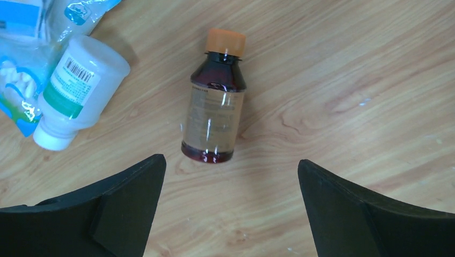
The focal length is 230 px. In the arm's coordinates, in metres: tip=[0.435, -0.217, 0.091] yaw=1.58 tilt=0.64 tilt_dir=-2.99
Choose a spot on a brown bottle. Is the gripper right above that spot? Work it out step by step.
Brown bottle: pixel (218, 89)
Spot straight below the gripper: (235, 142)
Gap right in the picture: about -0.013 m
Gap up in the picture: about 0.042 m
Picture right, in the arm's axes = (cos(yaw), sin(yaw)) = (cos(1.58), sin(1.58)) = (-0.009, 1.000)
Picture up, in the arm's axes = (-sin(yaw), cos(yaw)) = (-1.000, -0.009)
Move = gap right * picture right + gap up * picture up = -0.013 * (-0.009, 1.000) + 0.042 * (-1.000, -0.009) = (-0.042, -0.013) m
New position = tip + move = (0.435, -0.217) + (-0.042, -0.013) = (0.393, -0.230) m
Distance to move = sqrt((-0.042)^2 + (-0.013)^2) = 0.044 m
Lined up (within 0.02 m)? 0.044 >= 0.02, so no
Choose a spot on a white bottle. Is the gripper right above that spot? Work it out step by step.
White bottle: pixel (92, 69)
Spot straight below the gripper: (235, 142)
Gap right in the picture: about -0.105 m
Gap up in the picture: about 0.055 m
Picture right, in the arm's axes = (cos(yaw), sin(yaw)) = (cos(1.58), sin(1.58)) = (-0.009, 1.000)
Picture up, in the arm's axes = (-sin(yaw), cos(yaw)) = (-1.000, -0.009)
Move = gap right * picture right + gap up * picture up = -0.105 * (-0.009, 1.000) + 0.055 * (-1.000, -0.009) = (-0.054, -0.105) m
New position = tip + move = (0.435, -0.217) + (-0.054, -0.105) = (0.381, -0.322) m
Distance to move = sqrt((-0.054)^2 + (-0.105)^2) = 0.118 m
Lined up (within 0.02 m)? 0.118 >= 0.02, so no
